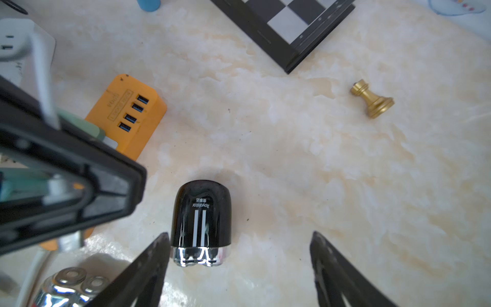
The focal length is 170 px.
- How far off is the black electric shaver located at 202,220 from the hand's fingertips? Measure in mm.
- Looks like 72 mm.
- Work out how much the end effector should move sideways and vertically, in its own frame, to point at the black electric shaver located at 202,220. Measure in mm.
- The gripper should go 35 mm to the left and 38 mm down.
